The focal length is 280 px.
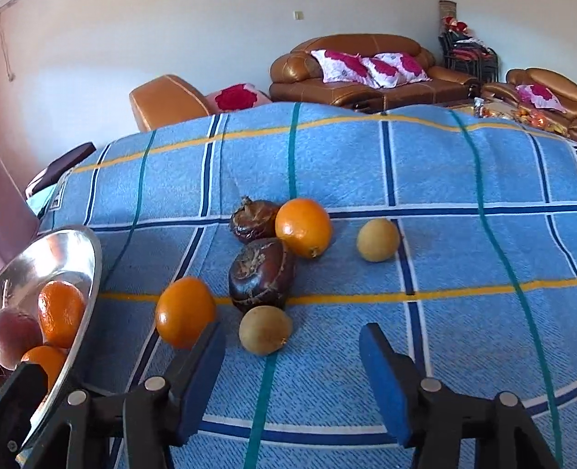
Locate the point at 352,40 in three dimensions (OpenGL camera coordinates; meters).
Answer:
(0.610, 1.912, -2.229)

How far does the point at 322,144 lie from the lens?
0.717 ft

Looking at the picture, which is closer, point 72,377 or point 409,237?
point 72,377

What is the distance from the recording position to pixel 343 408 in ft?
0.37

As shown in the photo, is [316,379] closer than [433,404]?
No

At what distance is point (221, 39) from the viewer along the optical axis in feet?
6.28

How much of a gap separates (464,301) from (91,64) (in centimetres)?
251.4

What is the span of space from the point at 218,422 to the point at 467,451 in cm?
12.1

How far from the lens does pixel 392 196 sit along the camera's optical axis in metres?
0.21

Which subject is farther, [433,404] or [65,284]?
[65,284]

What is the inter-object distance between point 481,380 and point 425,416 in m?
0.08

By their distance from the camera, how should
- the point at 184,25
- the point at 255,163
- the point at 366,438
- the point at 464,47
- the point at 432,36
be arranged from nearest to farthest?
the point at 366,438, the point at 255,163, the point at 184,25, the point at 464,47, the point at 432,36

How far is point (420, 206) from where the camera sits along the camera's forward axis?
20.5 cm

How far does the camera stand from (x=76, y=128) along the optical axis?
5.465 ft

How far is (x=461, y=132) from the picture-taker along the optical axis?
206mm

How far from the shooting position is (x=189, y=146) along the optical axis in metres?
0.25

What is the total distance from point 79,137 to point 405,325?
250.8 cm

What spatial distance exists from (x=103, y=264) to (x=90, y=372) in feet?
0.36

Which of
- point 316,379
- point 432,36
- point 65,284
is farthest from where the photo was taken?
point 432,36

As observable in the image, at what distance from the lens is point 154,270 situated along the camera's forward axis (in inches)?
7.98

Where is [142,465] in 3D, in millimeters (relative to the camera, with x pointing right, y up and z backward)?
(-32, -48, -38)

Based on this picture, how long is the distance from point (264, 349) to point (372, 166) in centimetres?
15.9

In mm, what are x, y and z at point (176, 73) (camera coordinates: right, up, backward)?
(-906, 1334, -1898)
